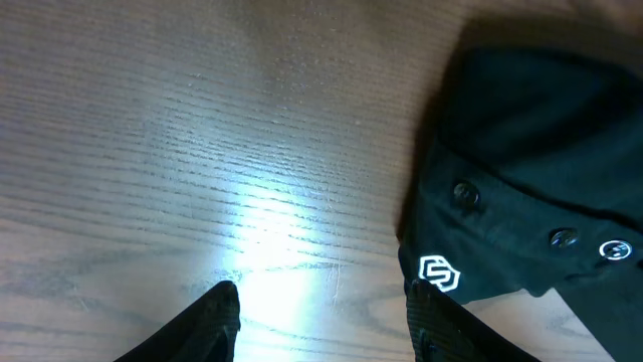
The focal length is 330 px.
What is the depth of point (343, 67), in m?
0.170
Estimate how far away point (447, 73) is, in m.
0.179
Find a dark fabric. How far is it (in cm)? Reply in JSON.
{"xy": [539, 142], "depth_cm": 14.6}
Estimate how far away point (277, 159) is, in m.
0.185
